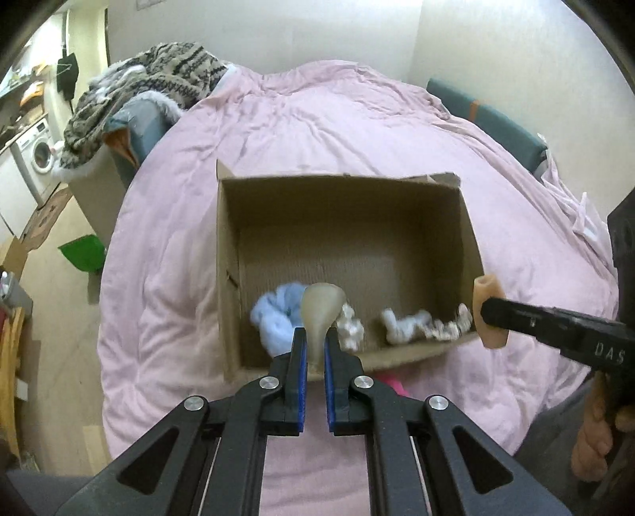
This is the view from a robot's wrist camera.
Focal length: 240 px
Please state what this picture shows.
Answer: The picture shows a gripper reaching towards an open cardboard box that holds a few soft items and rests on a pink-covered bed.
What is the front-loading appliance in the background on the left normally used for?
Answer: It is normally used for washing clothes.
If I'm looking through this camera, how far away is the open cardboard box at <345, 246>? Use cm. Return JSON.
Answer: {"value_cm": 32.6}
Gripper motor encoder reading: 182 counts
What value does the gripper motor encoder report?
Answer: The gripper motor encoder reports 182 counts.
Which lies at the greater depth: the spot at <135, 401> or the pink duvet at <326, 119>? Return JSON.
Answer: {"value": "pink duvet at <326, 119>"}
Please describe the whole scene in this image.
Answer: A dark gripper with blue-edged jaws extends over a bed covered in rumpled pink fabric, on which an open cardboard box contains light blue and white soft items. A patterned blanket lies at the far left corner of the bed, and a hand is visible at the right edge. In the background on the left, there is a washing machine, a mat and a green object on the floor.
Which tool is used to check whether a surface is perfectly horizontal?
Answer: A spirit level
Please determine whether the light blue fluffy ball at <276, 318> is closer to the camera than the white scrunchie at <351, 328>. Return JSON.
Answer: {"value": true}
